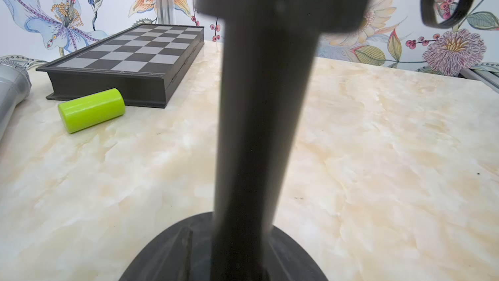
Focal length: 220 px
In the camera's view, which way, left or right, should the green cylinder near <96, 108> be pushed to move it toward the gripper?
right
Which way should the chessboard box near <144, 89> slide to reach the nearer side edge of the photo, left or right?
left
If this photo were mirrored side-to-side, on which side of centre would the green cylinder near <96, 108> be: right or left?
right
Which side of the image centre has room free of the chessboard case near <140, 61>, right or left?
right
